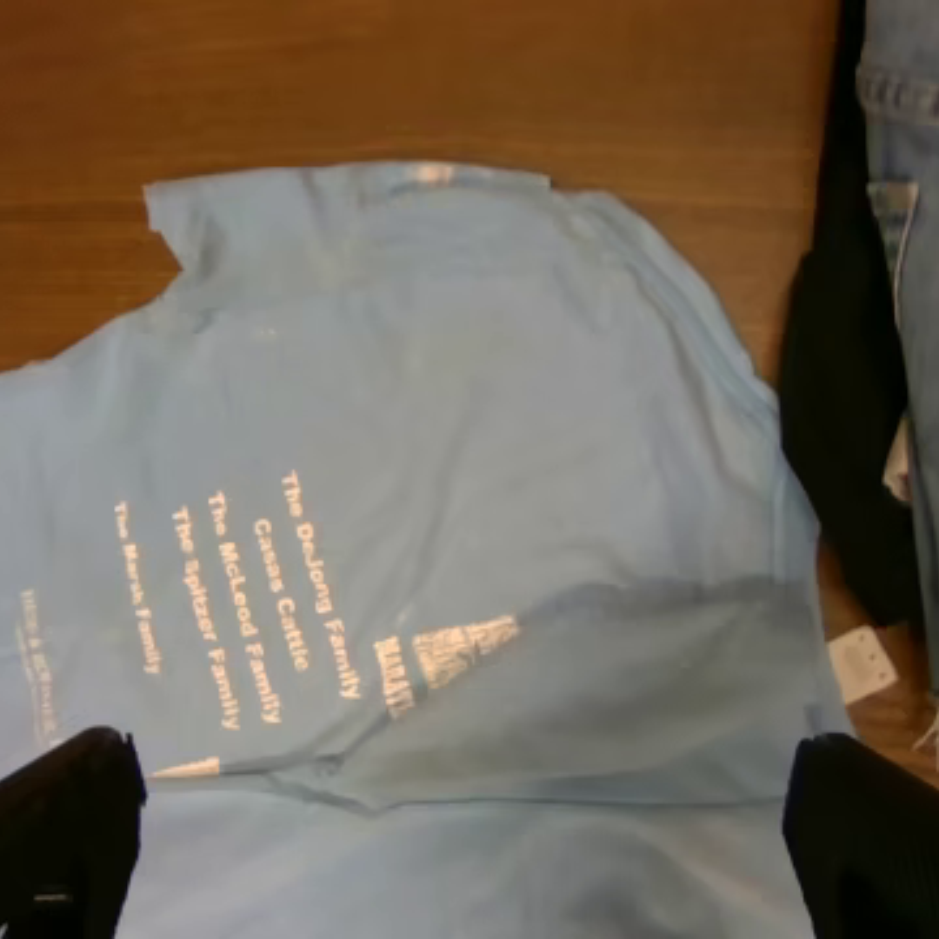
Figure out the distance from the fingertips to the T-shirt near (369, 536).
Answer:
31.2cm.
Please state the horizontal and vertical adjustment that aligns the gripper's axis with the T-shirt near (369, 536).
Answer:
4.6cm to the left, 12.7cm down.
